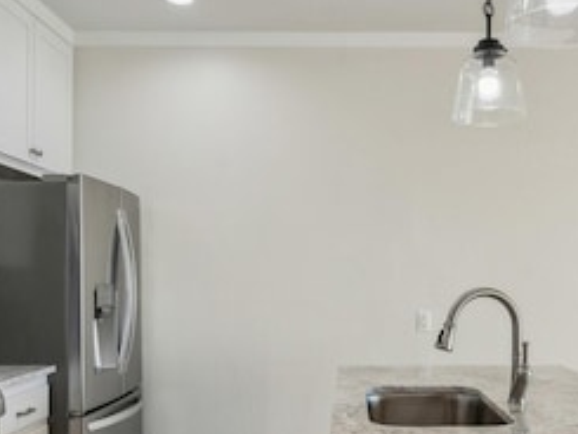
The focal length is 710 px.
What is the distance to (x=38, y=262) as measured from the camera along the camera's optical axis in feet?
10.1

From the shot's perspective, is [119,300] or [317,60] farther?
[317,60]

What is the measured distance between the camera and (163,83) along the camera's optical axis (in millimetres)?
4078

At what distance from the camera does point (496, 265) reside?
3796 millimetres

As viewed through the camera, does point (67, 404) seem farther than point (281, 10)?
No

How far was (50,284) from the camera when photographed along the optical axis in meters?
3.07

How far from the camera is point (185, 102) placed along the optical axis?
4.06m

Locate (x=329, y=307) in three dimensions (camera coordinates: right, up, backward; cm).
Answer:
(23, -51, -387)

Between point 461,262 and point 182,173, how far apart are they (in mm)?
1601

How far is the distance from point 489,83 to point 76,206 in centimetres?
180

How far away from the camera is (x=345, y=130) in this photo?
3.96 m

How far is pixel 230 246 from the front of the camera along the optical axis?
3.96m

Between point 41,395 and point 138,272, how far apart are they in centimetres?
85

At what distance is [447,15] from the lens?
3.65m

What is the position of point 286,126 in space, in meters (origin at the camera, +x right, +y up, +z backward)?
(0.01, 0.48, -3.99)

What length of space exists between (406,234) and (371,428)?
2319 mm

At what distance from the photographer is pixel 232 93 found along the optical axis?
4.04 m

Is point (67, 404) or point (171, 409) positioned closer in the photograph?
point (67, 404)

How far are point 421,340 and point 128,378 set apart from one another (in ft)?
5.02

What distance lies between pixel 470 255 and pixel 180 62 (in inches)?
75.0

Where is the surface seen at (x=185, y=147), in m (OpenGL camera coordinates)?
(-0.55, 0.36, -4.03)
